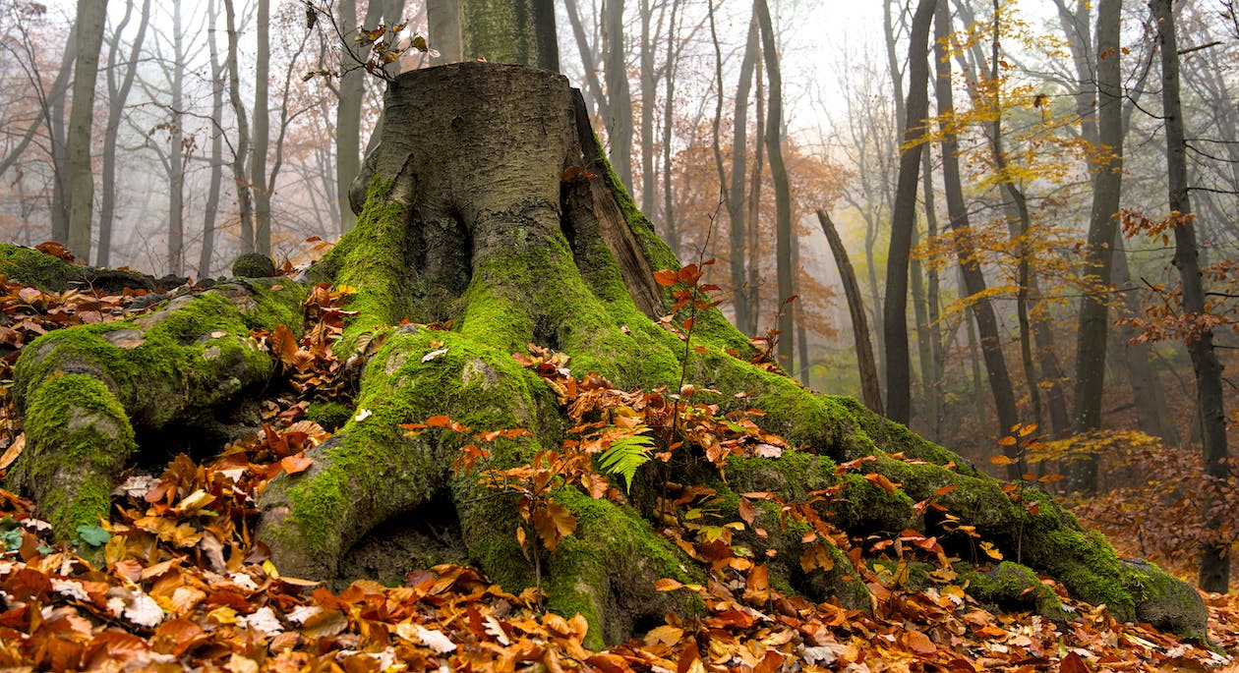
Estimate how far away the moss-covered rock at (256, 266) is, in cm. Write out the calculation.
Opposite edges: (231, 268), (275, 266)
True size ≈ 28.8 cm
Apparent size = √((275 − 231)² + (268 − 266)²) = 44 px
Focal length ≈ 750 px
Distance = focal length × true size ÷ apparent size = 750 × 28.8 ÷ 44 = 490.9 cm
